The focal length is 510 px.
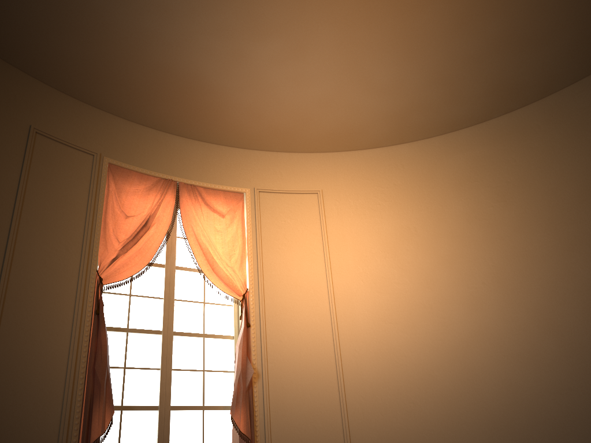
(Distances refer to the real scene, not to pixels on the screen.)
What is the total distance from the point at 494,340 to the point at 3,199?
4.07 metres

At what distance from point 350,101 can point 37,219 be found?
2.88m

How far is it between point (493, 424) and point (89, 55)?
4.45 meters

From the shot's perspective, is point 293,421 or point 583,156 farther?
point 583,156

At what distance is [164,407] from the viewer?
13.4 feet

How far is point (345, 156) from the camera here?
557cm

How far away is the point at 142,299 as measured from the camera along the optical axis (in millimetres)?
4446

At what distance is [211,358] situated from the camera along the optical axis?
4482 millimetres

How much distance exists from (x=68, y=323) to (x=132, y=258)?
734 millimetres

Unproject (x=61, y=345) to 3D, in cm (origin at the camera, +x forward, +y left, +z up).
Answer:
(370, 167, -88)

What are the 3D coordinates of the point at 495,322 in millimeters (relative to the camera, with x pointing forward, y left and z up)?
(4423, -1773, -893)

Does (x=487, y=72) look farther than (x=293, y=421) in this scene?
Yes

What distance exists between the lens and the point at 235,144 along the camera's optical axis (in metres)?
5.37

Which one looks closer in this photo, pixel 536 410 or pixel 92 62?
pixel 536 410

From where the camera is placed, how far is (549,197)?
4656mm

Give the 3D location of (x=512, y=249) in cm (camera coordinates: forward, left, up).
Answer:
(464, -200, -25)

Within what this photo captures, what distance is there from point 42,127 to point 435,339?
3789 mm

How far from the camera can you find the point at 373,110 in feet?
16.6

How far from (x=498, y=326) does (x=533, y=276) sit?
0.55 metres

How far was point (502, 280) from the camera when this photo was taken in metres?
4.56

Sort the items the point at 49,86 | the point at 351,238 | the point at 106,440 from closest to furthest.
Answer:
the point at 106,440 → the point at 49,86 → the point at 351,238

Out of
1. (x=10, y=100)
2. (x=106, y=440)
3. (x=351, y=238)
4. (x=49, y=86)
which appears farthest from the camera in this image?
(x=351, y=238)

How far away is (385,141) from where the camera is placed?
5498 millimetres
